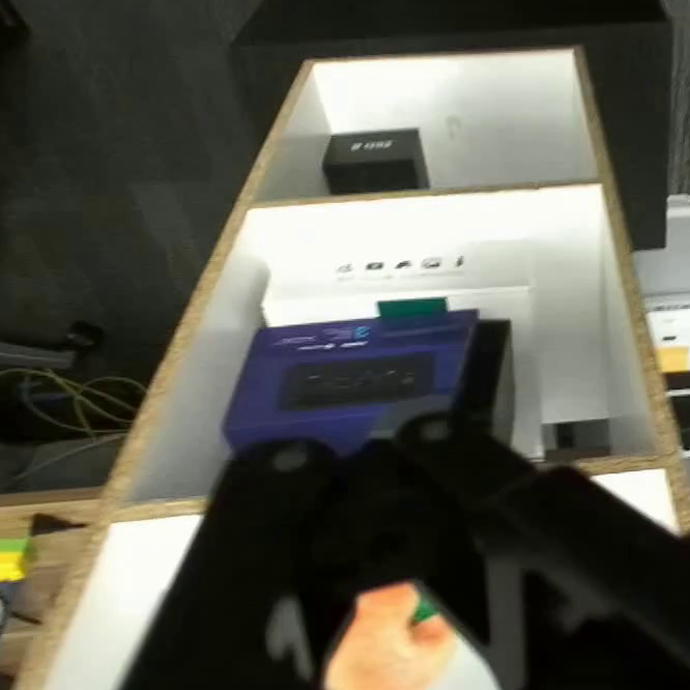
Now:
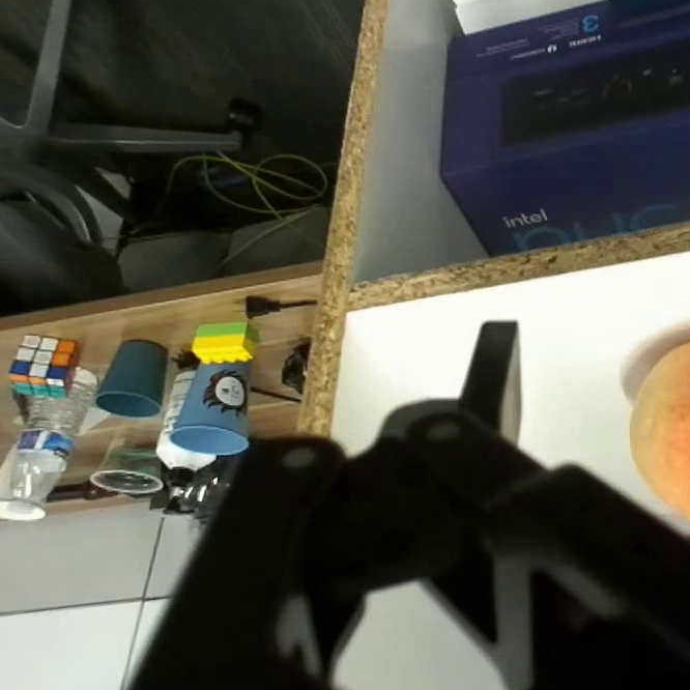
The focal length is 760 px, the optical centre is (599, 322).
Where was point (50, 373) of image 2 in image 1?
out of view
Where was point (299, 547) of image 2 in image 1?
on the gripper
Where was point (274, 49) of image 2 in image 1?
[131, 283]
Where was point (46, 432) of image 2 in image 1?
out of view
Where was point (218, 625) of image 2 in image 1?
on the gripper
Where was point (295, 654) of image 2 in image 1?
on the gripper
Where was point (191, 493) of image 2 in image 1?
out of view
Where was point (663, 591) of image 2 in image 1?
on the gripper
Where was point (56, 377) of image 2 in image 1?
out of view
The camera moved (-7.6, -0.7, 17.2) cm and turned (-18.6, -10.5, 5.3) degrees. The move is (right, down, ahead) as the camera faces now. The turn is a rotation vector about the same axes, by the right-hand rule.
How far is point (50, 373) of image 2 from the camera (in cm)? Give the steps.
In image 1: out of view, so can't triangulate
Depth by eye ≈ 91.9 cm
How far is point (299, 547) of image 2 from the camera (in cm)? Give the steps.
In image 1: it moves with the camera, so can't triangulate
Depth by eye ≈ 8.9 cm
